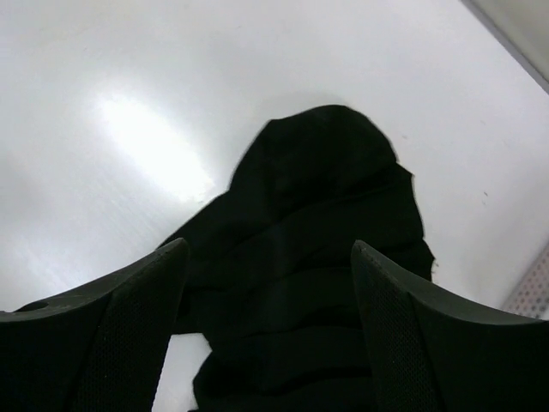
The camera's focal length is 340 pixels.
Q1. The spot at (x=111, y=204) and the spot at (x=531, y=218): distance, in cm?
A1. approx 51 cm

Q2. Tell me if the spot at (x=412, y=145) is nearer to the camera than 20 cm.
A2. no

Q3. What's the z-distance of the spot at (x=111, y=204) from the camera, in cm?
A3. Around 36 cm.

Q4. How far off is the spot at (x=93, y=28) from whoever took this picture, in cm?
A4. Depth: 38 cm.

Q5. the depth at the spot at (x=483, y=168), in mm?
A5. The depth is 429 mm.

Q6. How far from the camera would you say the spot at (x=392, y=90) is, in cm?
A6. 42 cm or so.

